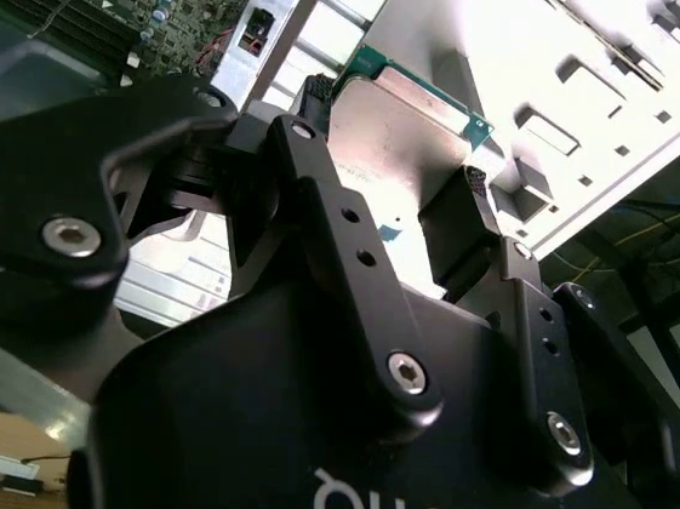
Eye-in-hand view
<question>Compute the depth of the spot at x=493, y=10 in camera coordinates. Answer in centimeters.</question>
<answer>34.0 centimeters</answer>
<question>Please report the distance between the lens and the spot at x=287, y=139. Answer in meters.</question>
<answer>0.105 meters</answer>
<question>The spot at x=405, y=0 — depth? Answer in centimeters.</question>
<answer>33.9 centimeters</answer>
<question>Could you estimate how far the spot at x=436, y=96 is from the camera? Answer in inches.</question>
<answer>5.4 inches</answer>
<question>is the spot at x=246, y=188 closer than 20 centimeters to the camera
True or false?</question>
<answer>True</answer>
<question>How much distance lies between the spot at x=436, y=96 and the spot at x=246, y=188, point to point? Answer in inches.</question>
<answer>2.5 inches</answer>
